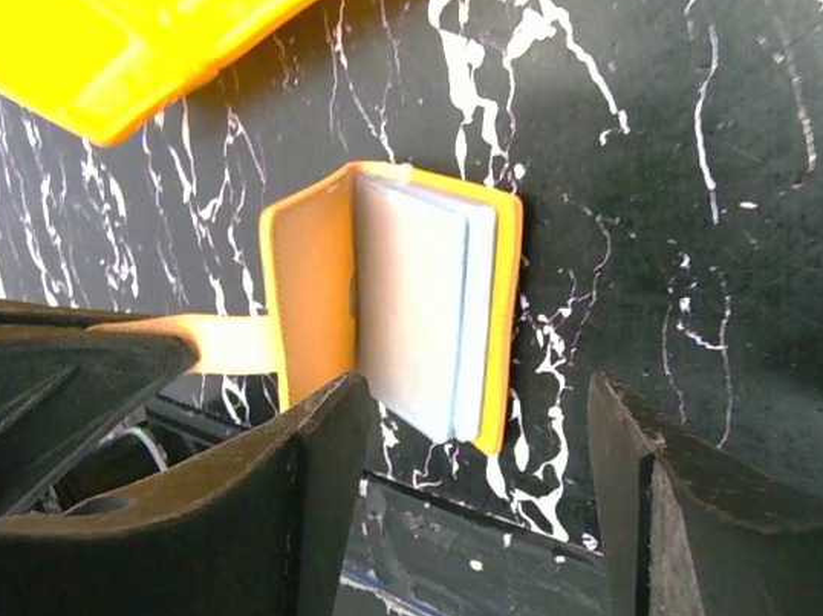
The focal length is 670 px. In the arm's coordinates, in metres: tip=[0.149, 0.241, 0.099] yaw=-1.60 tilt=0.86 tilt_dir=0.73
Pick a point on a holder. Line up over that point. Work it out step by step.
Holder: at (311, 265)
Going straight down, the gripper lands at: (646, 302)
Error right in the image ≈ -0.109 m
Error up in the image ≈ 0.007 m
Image right, in the arm's axes = (cos(yaw), sin(yaw)) = (cos(-1.60), sin(-1.60)) = (-0.029, -1.000)
Image up, in the arm's axes = (-sin(yaw), cos(yaw)) = (1.000, -0.029)
Move = error right * image right + error up * image up = -0.109 * (-0.029, -1.000) + 0.007 * (1.000, -0.029) = (0.010, 0.109) m
New position = tip + move = (0.149, 0.241) + (0.010, 0.109) = (0.159, 0.350) m
Distance to move = sqrt(0.010^2 + 0.109^2) = 0.109 m
Lined up before moving (within 0.02 m)? 0.109 >= 0.02, so no
